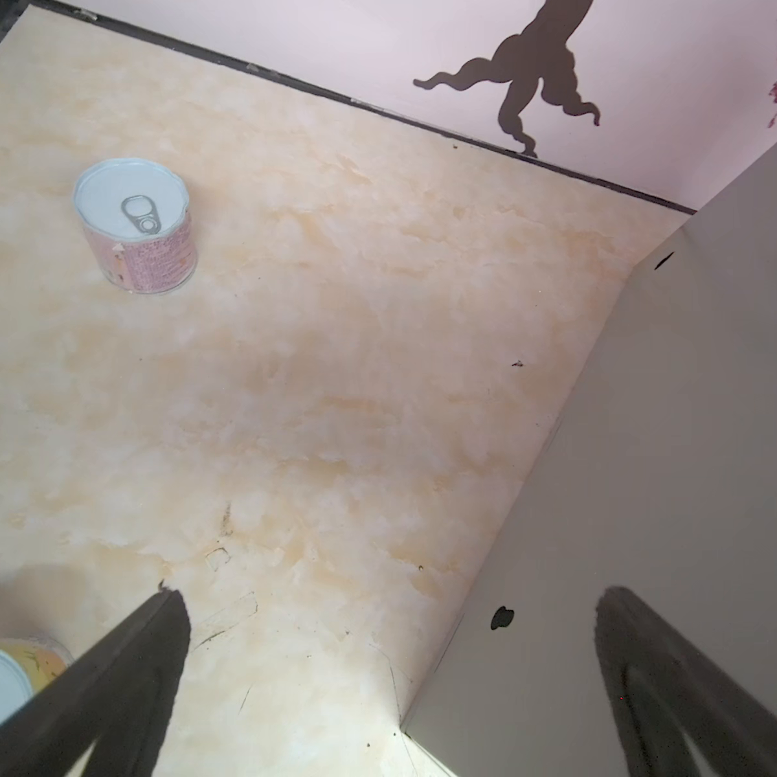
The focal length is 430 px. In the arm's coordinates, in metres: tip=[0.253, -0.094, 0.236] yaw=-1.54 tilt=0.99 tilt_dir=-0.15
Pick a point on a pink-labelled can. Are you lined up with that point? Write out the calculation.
Pink-labelled can: pixel (132, 201)
Spot straight below the gripper: (294, 625)
Offset right in the image ≈ -0.144 m
Offset up in the image ≈ 0.253 m
Image right, in the arm's axes = (cos(yaw), sin(yaw)) = (cos(-1.54), sin(-1.54)) = (0.031, -1.000)
Image up, in the arm's axes = (-sin(yaw), cos(yaw)) = (1.000, 0.031)
Move = offset right × image right + offset up × image up = -0.144 × (0.031, -1.000) + 0.253 × (1.000, 0.031) = (0.249, 0.152) m
Goal = tip + move = (0.253, -0.094) + (0.249, 0.152) = (0.502, 0.058) m
Distance to move = √(0.249² + 0.152²) = 0.292 m
Lined up (within 0.02 m)? 0.292 ≥ 0.02, so no
